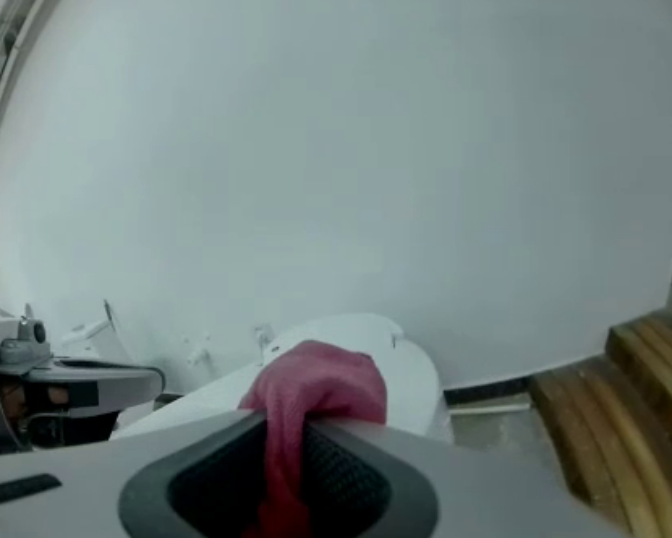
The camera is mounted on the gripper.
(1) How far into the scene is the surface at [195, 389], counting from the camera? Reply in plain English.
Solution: Roughly 102.9cm from the viewpoint.
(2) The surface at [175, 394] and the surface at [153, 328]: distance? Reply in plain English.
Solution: Around 46.7cm.
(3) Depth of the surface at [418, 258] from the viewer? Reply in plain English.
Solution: Its depth is about 69.1cm.
